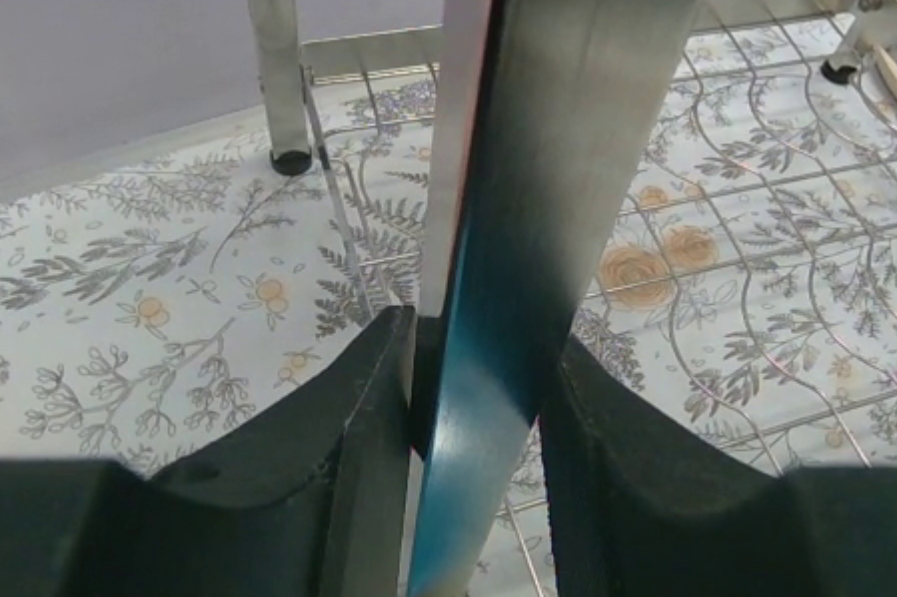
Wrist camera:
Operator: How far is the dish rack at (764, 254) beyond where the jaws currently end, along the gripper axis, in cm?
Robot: 19.6
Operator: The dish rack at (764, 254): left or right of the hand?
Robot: right
